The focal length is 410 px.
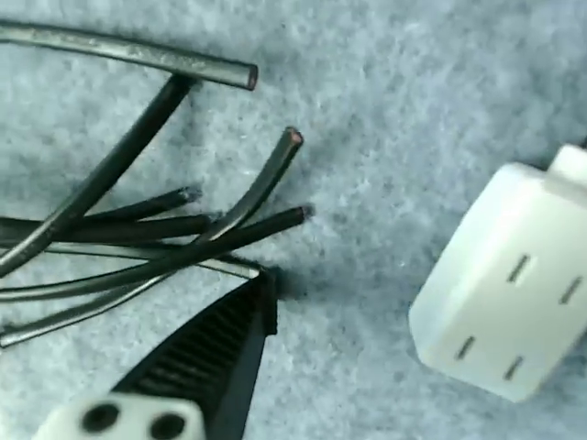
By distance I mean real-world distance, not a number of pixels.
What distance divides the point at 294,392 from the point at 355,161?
0.080 meters

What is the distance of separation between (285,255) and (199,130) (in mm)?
42

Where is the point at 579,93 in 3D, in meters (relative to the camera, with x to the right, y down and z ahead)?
(0.064, -0.028, 0.092)

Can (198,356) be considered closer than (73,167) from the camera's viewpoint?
Yes

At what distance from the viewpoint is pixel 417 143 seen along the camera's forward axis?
102 mm

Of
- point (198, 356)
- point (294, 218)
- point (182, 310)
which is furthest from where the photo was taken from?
point (182, 310)

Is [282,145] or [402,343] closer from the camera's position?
[282,145]

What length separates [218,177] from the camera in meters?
0.114

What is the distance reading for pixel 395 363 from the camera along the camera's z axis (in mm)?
127

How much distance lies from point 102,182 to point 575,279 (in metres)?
0.110

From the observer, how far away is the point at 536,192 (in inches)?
3.38

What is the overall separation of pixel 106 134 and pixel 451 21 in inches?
3.57

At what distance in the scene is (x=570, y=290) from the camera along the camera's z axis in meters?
0.091

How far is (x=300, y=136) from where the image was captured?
3.48 inches

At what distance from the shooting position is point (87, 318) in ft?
0.444

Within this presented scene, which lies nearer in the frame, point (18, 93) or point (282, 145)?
point (282, 145)

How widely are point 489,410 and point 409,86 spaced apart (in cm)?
10.1

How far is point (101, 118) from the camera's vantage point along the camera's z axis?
0.369ft

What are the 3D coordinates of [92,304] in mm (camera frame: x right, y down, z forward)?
(-64, 27, 133)

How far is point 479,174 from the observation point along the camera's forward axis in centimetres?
10.2

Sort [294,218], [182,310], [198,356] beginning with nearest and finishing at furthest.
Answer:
1. [198,356]
2. [294,218]
3. [182,310]

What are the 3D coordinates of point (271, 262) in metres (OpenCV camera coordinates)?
(-0.006, 0.012, 0.121)

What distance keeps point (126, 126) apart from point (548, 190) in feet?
0.337
